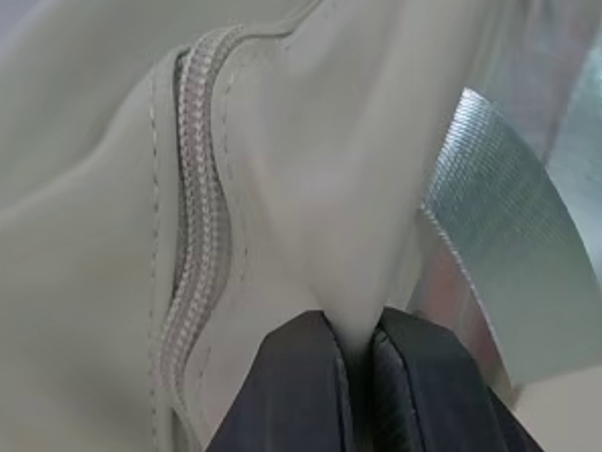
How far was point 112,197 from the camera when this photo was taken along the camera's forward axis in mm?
116

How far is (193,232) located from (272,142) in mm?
17

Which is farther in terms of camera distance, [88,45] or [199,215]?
[88,45]

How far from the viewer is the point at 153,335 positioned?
0.118m

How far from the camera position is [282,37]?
0.120m

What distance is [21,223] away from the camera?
12.0cm

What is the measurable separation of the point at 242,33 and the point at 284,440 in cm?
6.9

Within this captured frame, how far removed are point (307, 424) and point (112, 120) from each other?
7.4 cm

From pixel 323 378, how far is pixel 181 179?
4.5cm

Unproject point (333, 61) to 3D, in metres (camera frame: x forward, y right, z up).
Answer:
(0.117, 0.005, 0.023)

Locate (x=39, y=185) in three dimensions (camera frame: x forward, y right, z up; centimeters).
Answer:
(12.3, -4.0, 0.6)

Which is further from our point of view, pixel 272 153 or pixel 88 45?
pixel 88 45

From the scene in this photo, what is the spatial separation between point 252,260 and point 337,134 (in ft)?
0.067

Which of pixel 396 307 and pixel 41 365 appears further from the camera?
pixel 41 365

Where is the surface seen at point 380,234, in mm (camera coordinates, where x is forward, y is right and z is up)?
(98, 10, -1)

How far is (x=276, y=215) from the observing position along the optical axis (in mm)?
104

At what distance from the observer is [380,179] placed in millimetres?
103

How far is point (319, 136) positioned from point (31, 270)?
0.049 meters

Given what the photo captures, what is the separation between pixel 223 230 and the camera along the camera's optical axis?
0.358ft

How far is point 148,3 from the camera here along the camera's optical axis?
15.1cm

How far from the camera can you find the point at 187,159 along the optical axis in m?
0.110
